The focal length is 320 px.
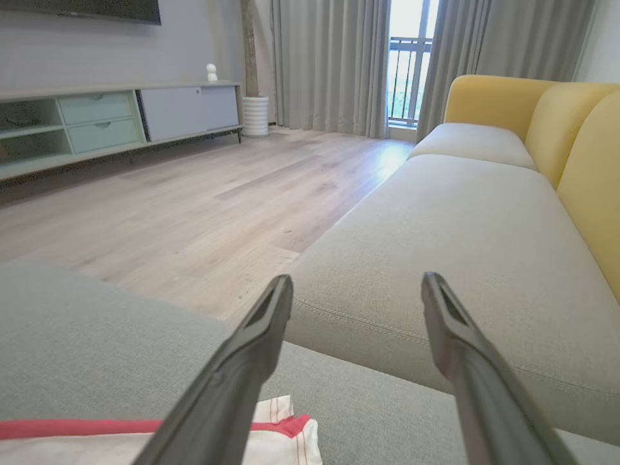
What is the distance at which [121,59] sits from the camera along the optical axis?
2.33 metres

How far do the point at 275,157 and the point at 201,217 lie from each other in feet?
3.85

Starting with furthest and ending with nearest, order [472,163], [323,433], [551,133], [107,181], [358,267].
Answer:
[107,181] > [551,133] > [472,163] > [358,267] > [323,433]

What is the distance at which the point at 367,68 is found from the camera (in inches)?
130.45

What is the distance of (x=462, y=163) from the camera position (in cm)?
113.2

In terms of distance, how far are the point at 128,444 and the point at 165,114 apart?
2.43 metres

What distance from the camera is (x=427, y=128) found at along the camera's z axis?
3242 millimetres

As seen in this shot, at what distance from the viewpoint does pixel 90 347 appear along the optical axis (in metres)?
0.35

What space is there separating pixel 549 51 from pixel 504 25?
0.45 metres

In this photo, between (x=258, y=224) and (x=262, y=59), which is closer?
(x=258, y=224)

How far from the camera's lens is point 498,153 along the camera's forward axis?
1332 millimetres

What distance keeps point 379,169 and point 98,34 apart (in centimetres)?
199.0

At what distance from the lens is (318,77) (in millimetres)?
3580

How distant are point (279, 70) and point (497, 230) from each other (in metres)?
3.64

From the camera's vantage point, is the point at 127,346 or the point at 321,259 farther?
the point at 321,259

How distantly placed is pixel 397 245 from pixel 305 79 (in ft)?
11.55

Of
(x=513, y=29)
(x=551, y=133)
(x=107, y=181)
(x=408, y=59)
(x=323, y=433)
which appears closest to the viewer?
(x=323, y=433)

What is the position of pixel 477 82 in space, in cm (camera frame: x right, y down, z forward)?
(118.7, -107.1, 219.2)

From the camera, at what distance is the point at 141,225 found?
1.50 metres

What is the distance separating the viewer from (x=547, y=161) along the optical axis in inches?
49.98

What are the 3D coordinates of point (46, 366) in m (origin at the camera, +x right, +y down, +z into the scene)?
(-0.258, 0.132, 0.327)

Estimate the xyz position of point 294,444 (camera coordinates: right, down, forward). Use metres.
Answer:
(-0.012, 0.155, 0.224)

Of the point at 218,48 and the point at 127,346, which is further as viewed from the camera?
the point at 218,48
